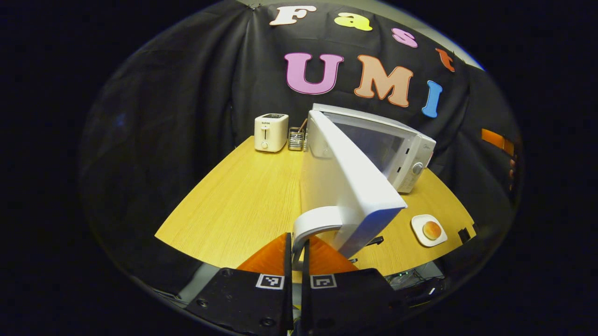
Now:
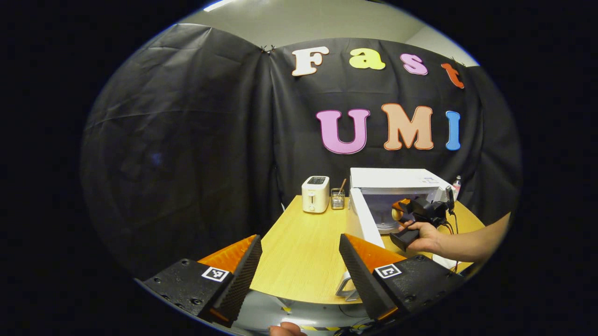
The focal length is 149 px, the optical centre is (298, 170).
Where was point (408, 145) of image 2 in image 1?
[381, 97]
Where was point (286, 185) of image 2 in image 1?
[240, 124]
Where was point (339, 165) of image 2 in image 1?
[302, 106]
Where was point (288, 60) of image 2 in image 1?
[270, 14]
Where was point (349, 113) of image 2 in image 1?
[321, 56]
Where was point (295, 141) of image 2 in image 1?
[256, 81]
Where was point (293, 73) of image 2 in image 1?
[271, 22]
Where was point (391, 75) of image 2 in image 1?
[376, 37]
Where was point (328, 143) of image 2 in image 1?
[292, 82]
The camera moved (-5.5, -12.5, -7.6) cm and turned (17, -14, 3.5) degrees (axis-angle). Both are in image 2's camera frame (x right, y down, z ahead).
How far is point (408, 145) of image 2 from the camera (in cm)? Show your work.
Match in image 1: (381, 97)
Lens distortion: too large to triangulate
Depth by eye ≈ 67.4 cm
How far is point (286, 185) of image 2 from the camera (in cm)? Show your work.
Match in image 1: (240, 124)
Lens distortion: too large to triangulate
Depth by eye ≈ 98.1 cm
